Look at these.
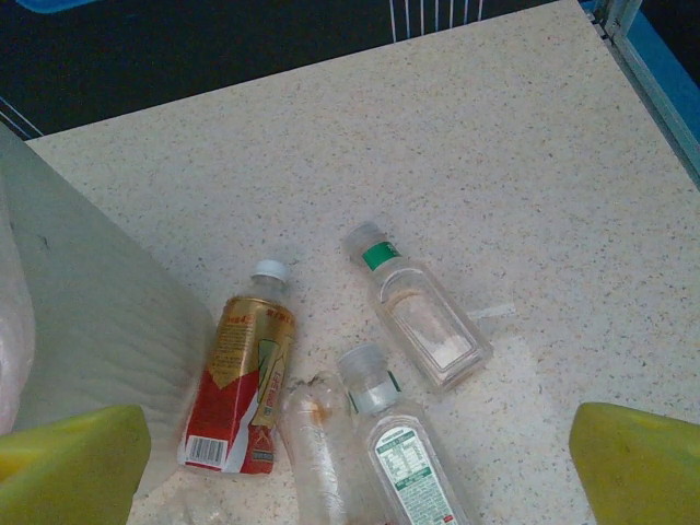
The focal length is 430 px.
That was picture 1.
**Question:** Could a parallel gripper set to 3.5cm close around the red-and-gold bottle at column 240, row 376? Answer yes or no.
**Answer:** no

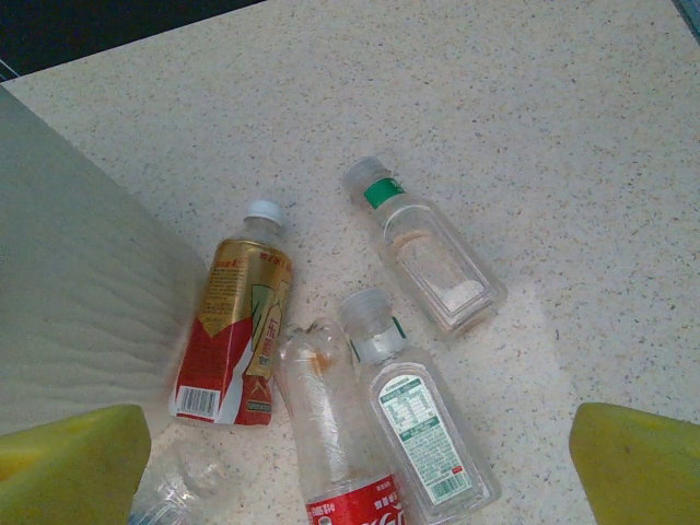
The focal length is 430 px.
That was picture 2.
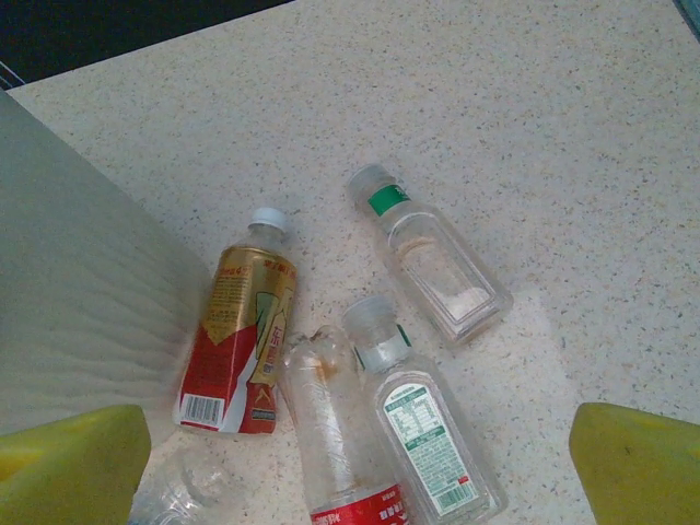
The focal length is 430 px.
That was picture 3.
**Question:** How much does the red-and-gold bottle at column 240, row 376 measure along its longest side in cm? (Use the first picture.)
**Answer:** 17.3cm

